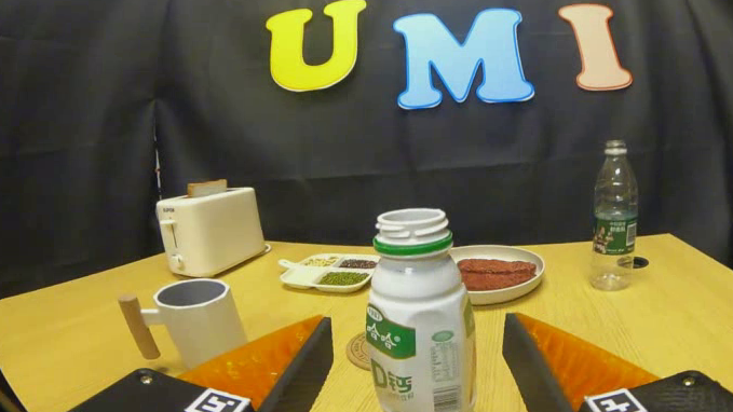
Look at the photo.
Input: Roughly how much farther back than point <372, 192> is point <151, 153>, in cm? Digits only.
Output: 22.8
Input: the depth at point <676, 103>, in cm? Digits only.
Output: 60.6
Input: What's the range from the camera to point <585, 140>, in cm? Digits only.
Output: 72.2
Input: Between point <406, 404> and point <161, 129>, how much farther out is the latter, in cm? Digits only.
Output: 96.9
